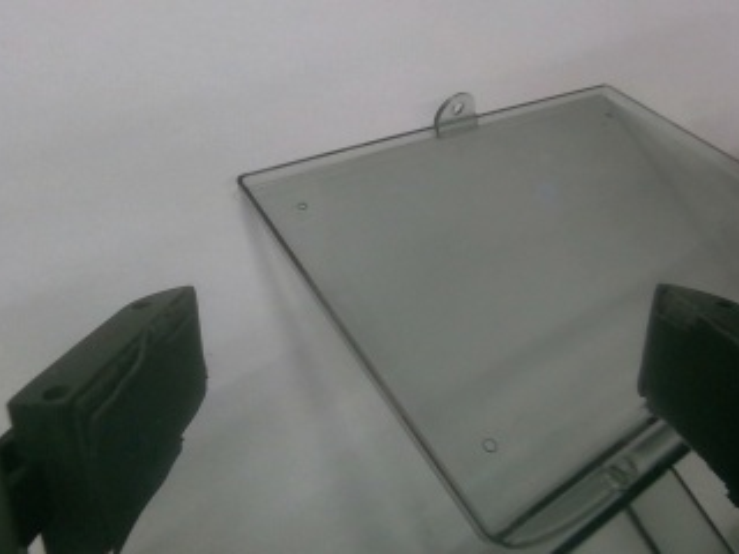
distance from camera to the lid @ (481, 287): 0.171 m.
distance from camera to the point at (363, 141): 0.187 m.
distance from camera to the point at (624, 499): 0.100 m.
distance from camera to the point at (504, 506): 0.137 m.
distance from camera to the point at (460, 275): 0.171 m.
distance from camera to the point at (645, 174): 0.222 m.
